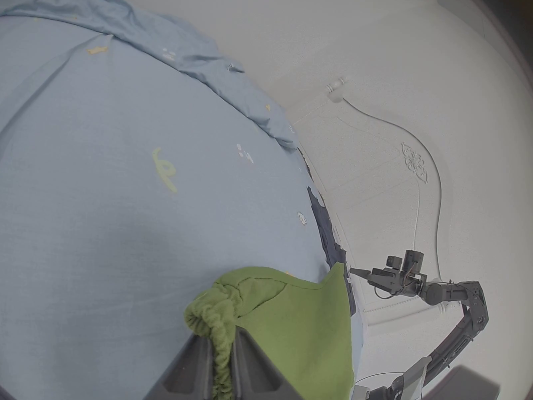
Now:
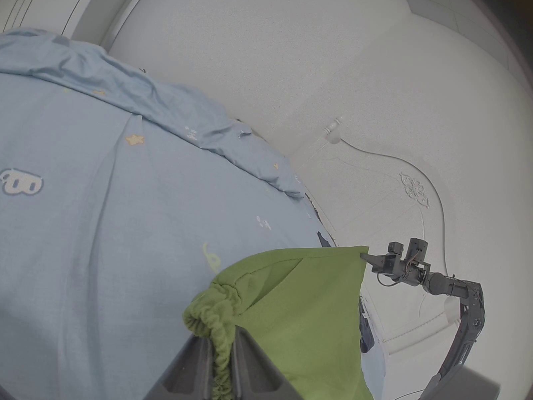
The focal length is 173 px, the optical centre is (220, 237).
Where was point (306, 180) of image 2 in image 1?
[301, 136]
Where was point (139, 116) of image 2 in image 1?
[110, 35]
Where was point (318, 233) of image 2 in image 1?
[308, 188]
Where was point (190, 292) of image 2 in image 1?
[118, 194]
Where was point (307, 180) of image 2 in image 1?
[302, 136]
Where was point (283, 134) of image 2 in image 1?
[281, 88]
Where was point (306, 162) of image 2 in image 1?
[303, 118]
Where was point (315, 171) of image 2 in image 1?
[311, 128]
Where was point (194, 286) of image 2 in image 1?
[127, 188]
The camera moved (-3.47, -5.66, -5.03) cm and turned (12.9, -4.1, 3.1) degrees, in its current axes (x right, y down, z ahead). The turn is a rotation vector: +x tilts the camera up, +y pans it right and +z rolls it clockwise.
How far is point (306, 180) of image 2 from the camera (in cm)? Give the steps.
In image 1: (301, 136)
Lens distortion: too large to triangulate
Estimated depth ≈ 109.7 cm
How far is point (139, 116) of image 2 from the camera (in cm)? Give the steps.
In image 1: (110, 35)
Lens distortion: too large to triangulate
Estimated depth ≈ 30.2 cm
